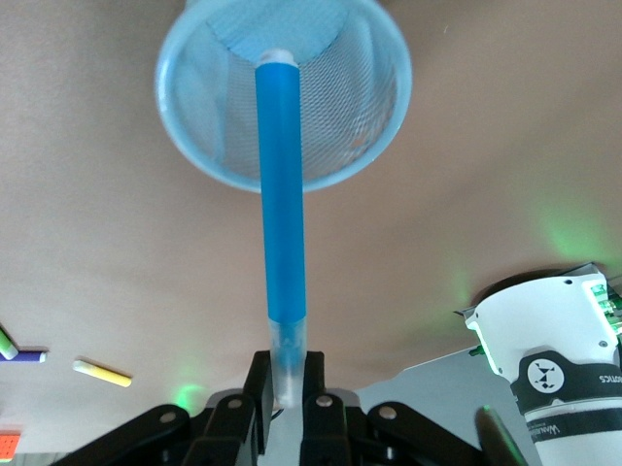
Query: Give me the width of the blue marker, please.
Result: ~1.4 cm.
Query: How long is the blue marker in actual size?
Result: ~13.3 cm.
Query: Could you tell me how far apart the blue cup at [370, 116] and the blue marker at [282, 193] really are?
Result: ~6.0 cm.
